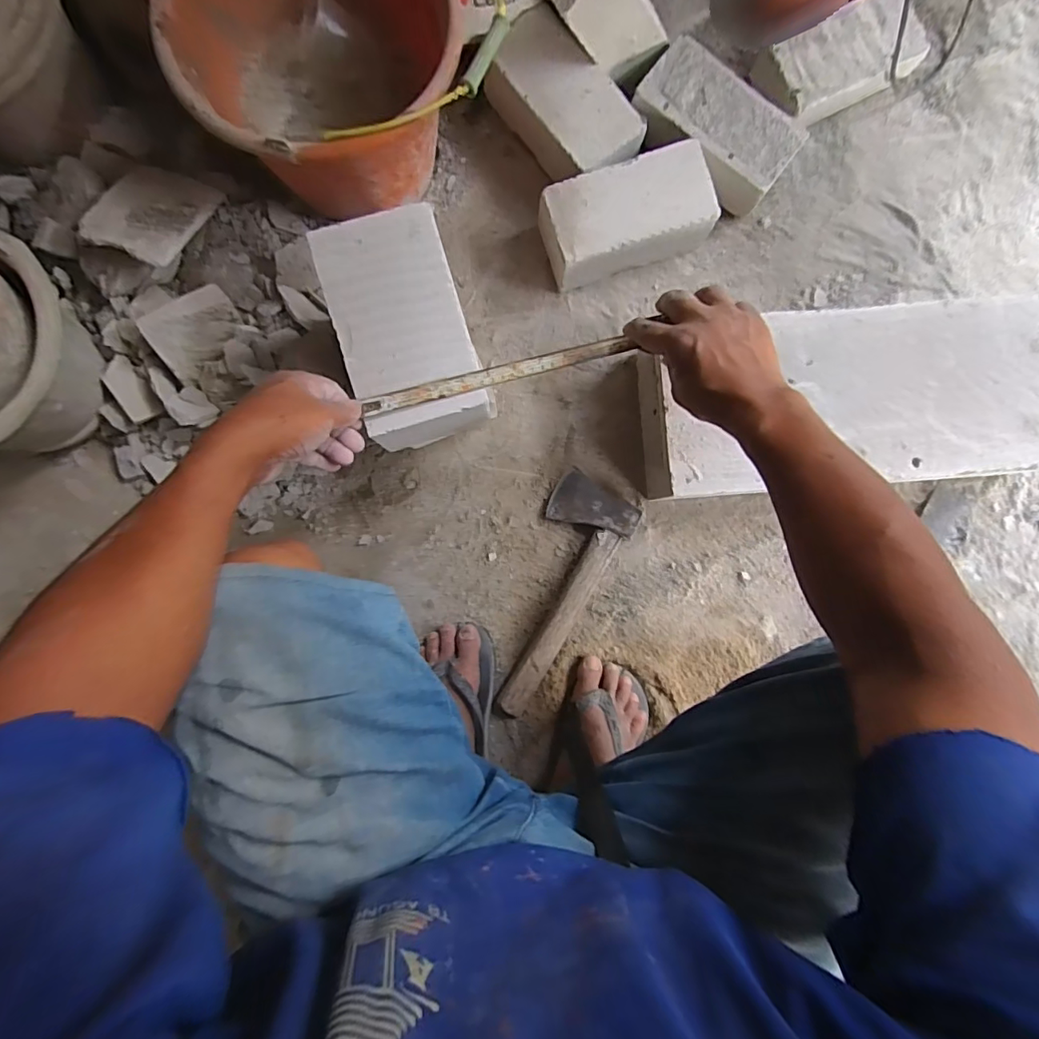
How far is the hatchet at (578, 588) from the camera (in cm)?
65.5
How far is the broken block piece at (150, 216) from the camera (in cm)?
59.3
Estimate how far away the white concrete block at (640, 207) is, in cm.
64.2
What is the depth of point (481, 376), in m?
0.48
